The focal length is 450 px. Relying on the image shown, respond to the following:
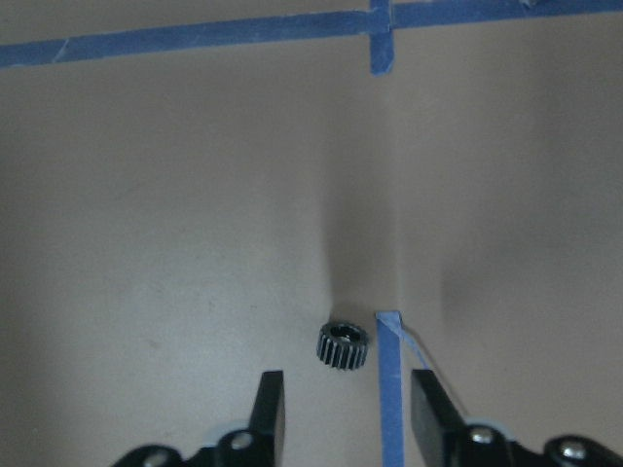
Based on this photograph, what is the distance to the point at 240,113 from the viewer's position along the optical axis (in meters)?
0.195

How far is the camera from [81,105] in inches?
7.92

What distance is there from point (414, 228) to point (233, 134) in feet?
0.290

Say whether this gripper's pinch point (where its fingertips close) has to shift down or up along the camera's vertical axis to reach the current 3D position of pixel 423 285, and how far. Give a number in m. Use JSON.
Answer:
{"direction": "up", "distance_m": 0.035}

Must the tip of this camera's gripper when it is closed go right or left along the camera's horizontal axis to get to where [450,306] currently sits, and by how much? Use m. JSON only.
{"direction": "right", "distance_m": 0.048}

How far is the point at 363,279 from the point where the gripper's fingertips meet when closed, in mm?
56

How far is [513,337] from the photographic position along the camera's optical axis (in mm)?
198

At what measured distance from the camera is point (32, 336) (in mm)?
218

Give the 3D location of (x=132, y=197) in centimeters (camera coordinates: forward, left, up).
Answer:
(20.4, 8.2, 1.7)

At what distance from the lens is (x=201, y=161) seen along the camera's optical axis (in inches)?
7.86

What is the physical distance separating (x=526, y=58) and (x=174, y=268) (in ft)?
0.572

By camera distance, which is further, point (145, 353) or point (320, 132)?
point (145, 353)

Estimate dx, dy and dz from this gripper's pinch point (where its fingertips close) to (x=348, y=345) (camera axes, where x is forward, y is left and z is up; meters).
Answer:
(0.035, -0.004, 0.009)

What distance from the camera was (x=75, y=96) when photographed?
0.201 meters

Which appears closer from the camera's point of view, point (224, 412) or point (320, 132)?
point (320, 132)

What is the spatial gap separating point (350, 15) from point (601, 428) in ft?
0.690

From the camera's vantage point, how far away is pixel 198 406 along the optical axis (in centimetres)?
21.5

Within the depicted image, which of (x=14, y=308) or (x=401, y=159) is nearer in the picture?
(x=401, y=159)

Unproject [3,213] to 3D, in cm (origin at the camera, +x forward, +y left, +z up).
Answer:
(21.1, 14.5, 0.9)

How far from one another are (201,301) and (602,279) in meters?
0.176

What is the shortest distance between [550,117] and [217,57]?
0.462ft

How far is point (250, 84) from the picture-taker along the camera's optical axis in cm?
19.3

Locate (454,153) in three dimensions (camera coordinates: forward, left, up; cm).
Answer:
(19.0, -5.9, 3.4)

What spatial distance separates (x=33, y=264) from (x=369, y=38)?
0.184m

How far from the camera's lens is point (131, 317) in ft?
0.696
